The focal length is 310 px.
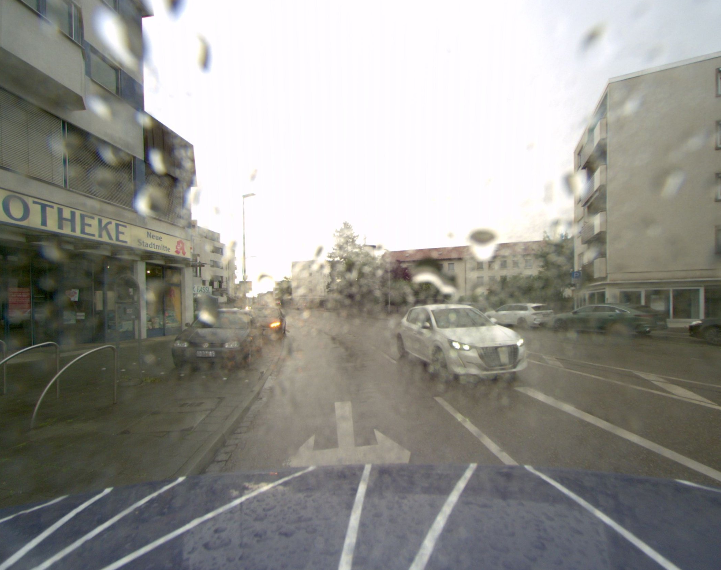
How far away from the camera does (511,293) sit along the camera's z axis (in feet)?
113

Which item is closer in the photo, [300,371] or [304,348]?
[300,371]

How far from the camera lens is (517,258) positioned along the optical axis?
51.6 m

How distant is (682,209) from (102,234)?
26954 millimetres

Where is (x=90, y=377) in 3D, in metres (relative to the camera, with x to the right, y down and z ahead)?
(-5.91, 2.04, 6.88)

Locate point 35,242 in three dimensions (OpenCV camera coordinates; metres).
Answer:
(-9.01, -1.15, 9.05)

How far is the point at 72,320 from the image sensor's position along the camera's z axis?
10804 mm

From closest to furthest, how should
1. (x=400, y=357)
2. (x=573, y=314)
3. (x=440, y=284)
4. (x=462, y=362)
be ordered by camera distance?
1. (x=462, y=362)
2. (x=400, y=357)
3. (x=573, y=314)
4. (x=440, y=284)

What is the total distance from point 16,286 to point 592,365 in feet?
75.3

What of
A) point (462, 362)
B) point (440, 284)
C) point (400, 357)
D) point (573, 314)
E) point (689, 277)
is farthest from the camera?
point (440, 284)

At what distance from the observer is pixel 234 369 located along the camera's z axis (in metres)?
7.10

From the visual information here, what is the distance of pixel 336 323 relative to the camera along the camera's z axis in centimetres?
2384

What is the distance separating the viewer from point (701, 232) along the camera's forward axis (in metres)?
16.4

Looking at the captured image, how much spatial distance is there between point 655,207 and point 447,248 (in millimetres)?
42259

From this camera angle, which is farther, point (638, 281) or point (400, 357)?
point (638, 281)

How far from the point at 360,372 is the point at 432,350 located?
6.43ft

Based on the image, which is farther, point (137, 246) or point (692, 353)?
point (137, 246)

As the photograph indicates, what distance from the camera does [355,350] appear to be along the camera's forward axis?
10.7 meters

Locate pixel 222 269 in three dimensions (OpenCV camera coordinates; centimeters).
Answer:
(-2781, -296, 6451)

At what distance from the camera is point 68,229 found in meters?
9.81

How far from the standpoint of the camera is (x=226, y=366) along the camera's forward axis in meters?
7.08

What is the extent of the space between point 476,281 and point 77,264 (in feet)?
171

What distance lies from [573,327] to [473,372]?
1221 centimetres
